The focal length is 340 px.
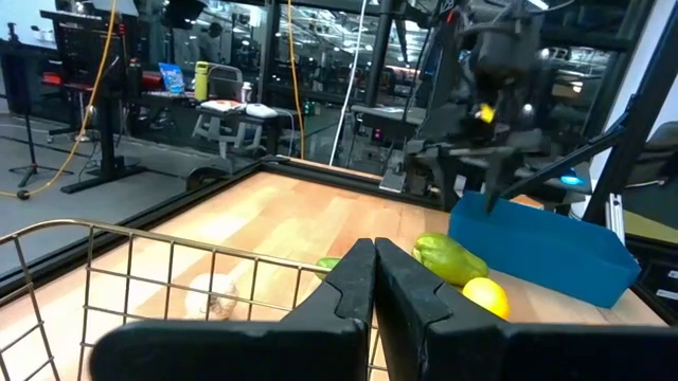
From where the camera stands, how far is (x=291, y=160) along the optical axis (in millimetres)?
877

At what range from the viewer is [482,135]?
41.6 centimetres

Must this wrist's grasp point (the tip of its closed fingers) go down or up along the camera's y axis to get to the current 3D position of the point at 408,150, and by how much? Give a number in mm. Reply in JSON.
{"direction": "up", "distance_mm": 82}

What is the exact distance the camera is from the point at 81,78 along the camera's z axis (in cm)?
214.8

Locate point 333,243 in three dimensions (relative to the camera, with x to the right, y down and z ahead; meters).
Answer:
(-0.014, 0.076, 0.528)

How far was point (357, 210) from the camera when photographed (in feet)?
2.224

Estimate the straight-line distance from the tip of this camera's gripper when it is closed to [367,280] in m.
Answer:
0.035

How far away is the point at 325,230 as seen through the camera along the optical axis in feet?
1.865

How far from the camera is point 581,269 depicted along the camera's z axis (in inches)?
18.60

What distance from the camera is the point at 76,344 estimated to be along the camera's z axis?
0.282 metres

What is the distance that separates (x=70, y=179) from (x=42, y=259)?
8.603 feet

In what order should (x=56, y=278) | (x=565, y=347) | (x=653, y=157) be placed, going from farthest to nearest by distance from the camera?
(x=653, y=157)
(x=56, y=278)
(x=565, y=347)

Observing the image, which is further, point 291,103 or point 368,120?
point 291,103

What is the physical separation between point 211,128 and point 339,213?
2.567 metres

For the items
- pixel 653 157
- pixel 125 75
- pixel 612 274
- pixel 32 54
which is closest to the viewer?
pixel 612 274

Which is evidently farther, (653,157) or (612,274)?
(653,157)

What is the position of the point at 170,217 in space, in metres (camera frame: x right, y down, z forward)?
(-0.259, 0.035, 0.513)

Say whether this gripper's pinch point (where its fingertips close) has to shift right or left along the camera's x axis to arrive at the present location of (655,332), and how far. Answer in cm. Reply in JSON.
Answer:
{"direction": "right", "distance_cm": 2.2}

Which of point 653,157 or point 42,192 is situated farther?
point 42,192

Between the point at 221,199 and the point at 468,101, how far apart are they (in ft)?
1.433

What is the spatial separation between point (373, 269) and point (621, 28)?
11.947 ft

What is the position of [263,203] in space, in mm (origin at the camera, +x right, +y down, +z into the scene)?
(-145, 17, 632)

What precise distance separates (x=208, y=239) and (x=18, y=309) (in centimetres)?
20.6

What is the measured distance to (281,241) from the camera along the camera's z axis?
50.9 centimetres

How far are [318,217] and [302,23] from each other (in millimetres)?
3149

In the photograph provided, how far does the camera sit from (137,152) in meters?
3.180

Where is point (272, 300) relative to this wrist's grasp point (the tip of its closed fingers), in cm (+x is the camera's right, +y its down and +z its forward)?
(-8.7, 9.8, 26.9)
